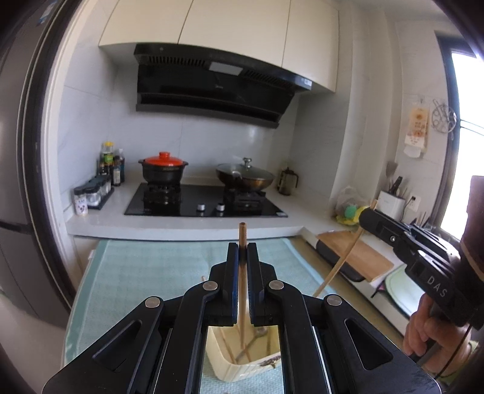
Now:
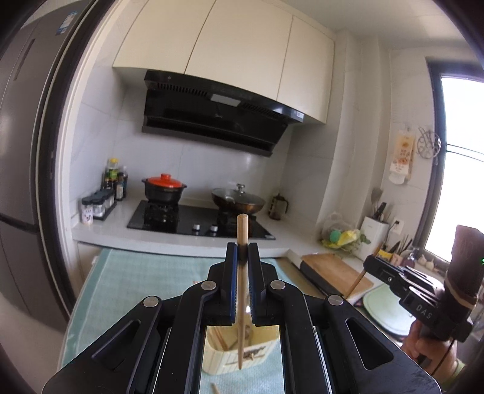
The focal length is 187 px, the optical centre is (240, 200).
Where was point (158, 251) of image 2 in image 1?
[160, 238]
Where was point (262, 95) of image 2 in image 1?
[266, 61]
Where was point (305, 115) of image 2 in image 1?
[313, 83]
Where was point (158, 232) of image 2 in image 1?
[159, 216]
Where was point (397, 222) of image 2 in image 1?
[413, 198]
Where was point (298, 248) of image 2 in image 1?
[312, 225]
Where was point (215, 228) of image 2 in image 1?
[222, 207]
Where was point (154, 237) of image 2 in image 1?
[154, 222]
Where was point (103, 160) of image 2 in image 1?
[96, 145]
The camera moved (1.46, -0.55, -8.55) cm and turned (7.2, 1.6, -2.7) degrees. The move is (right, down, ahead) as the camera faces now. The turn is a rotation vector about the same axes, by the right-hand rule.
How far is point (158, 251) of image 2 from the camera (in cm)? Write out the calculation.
Match in image 1: (160, 238)
Lens distortion: too large to triangulate
Estimated depth ≈ 68.5 cm
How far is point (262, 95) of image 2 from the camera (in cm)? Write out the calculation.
Match in image 1: (266, 61)
Lens distortion: too large to triangulate
Estimated depth ≈ 85.7 cm
